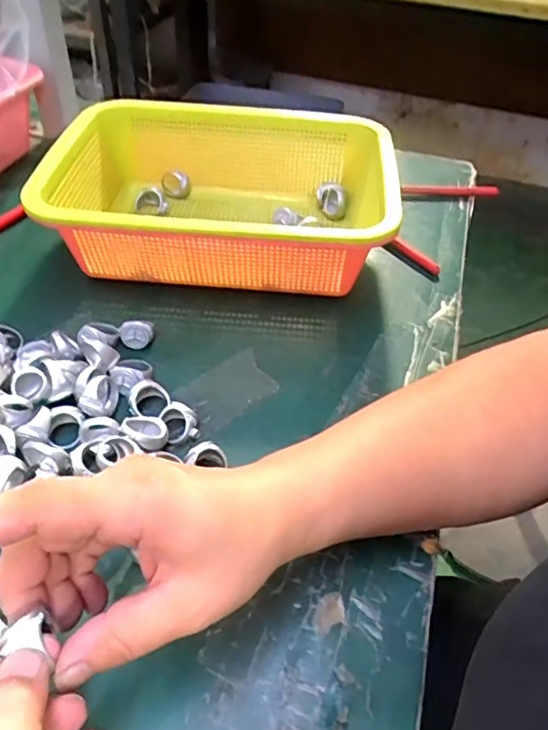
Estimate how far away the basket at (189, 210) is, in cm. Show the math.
Opposite edges: (23, 184), (402, 213)
Real size ≈ 31.2 cm
Size in pixels = √((402 − 23)² + (213 − 184)²) = 380 px
Focal length ≈ 560 px
Depth = focal length × real size ÷ size in pixels = 560 × 31.2 ÷ 380 = 46.0 cm
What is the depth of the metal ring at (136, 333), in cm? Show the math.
Opposite edges: (118, 333), (154, 333)
Real size ≈ 2.5 cm
Size in pixels = 154 − 118 = 36 px
Depth = focal length × real size ÷ size in pixels = 560 × 2.5 ÷ 36 = 38.9 cm
